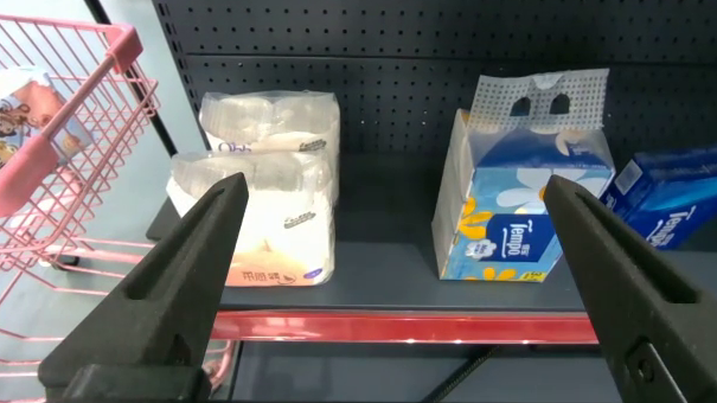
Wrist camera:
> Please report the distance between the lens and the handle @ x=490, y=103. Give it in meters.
Approx. 0.356 meters
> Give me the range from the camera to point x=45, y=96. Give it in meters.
Approx. 0.469 meters
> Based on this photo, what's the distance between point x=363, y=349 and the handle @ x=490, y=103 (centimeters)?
Approx. 61.5 centimeters
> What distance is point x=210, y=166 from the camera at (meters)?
Approx. 0.398 meters
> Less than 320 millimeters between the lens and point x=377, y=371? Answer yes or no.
No
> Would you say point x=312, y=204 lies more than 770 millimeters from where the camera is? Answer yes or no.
No
